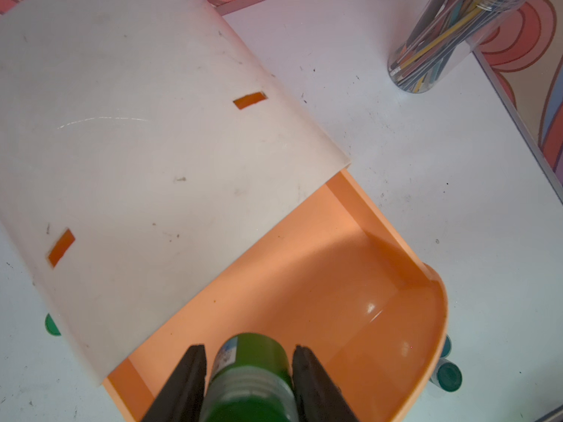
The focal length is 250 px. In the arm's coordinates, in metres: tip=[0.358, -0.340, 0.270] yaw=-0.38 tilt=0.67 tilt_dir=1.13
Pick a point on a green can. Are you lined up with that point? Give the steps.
Green can: pixel (249, 413)
Where the gripper would land, going straight down: (247, 361)
Error right in the picture ≈ -0.001 m
Error up in the picture ≈ -0.006 m
Picture right, in the arm's axes = (cos(yaw), sin(yaw)) = (cos(-0.38), sin(-0.38)) = (0.929, -0.371)
Picture up, in the arm's axes = (-sin(yaw), cos(yaw)) = (0.371, 0.929)
Move = error right × picture right + error up × picture up = -0.001 × (0.929, -0.371) + (-0.006) × (0.371, 0.929) = (-0.003, -0.005) m
New position = tip + move = (0.358, -0.340) + (-0.003, -0.005) = (0.355, -0.345) m
Length of the move = √((-0.003)² + (-0.005)²) = 0.006 m
Lined up (within 0.02 m)? 0.006 < 0.02, so yes
